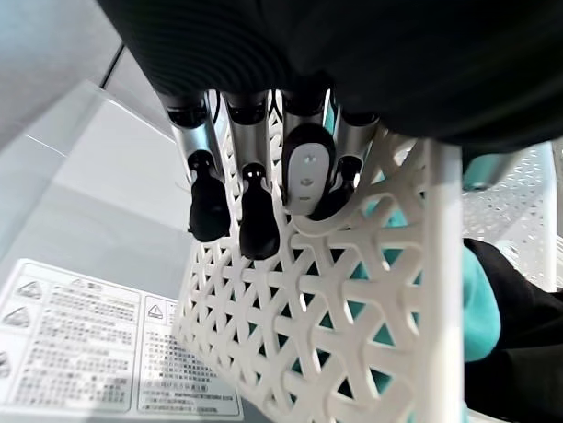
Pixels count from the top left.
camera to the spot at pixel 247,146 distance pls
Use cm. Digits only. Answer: 11.8
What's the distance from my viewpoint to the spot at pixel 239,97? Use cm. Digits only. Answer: 9.3
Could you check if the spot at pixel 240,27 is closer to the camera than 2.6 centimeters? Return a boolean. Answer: false
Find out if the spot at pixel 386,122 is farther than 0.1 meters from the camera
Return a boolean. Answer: false
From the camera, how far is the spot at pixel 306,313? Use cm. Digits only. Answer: 12.5
